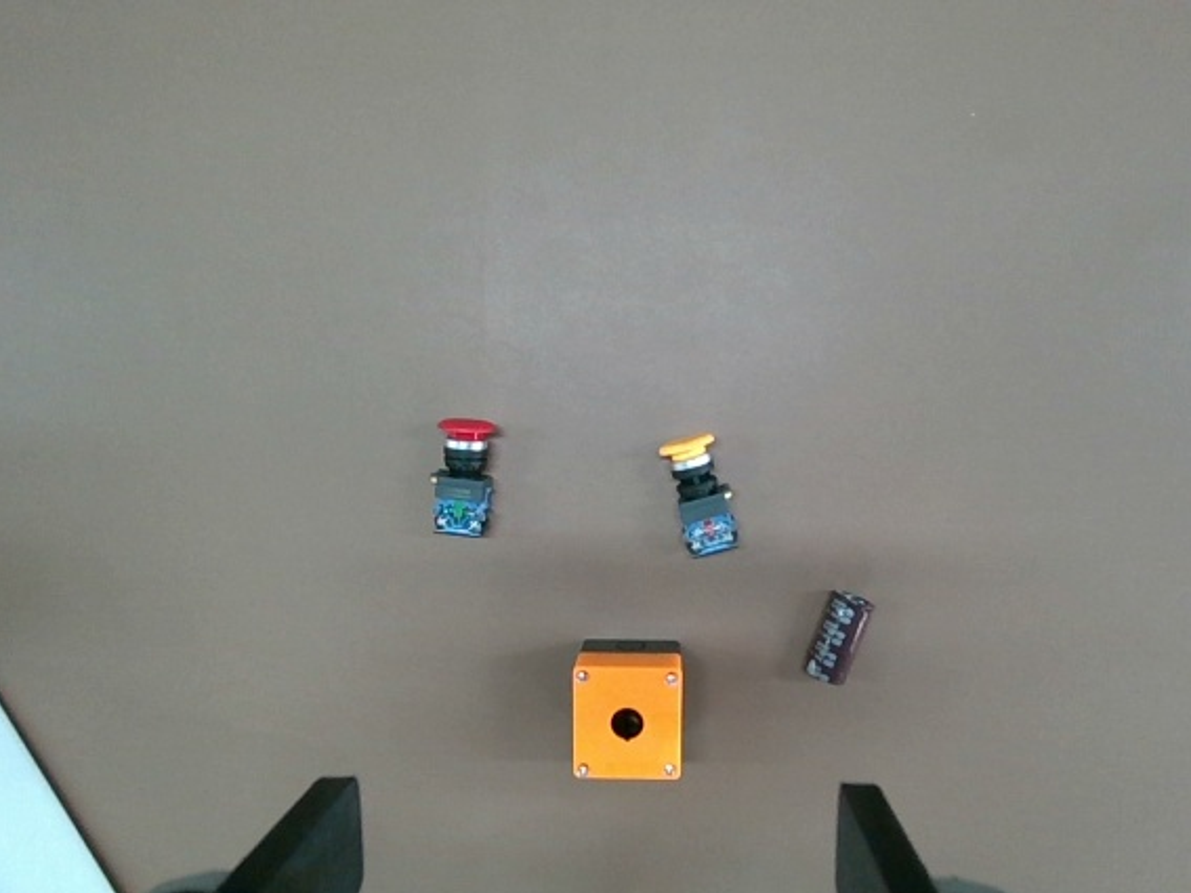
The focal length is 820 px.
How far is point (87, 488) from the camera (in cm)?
58.0
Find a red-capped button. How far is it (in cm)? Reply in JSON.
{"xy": [465, 475], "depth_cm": 55.8}
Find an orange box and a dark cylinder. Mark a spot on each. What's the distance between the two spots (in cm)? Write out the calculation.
Orange box: at (624, 713), depth: about 55.8 cm
Dark cylinder: at (837, 635), depth: about 56.3 cm
Gap across the image: about 15.6 cm
Depth gap = 56.3 - 55.8 = 0.5 cm
Total distance = sqrt(gap across the image^2 + depth gap^2) = sqrt(15.6^2 + 0.5^2) = 15.6 cm
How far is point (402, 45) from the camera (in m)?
0.536
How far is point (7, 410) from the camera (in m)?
0.572
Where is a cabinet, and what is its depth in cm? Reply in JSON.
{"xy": [36, 820], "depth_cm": 59.6}
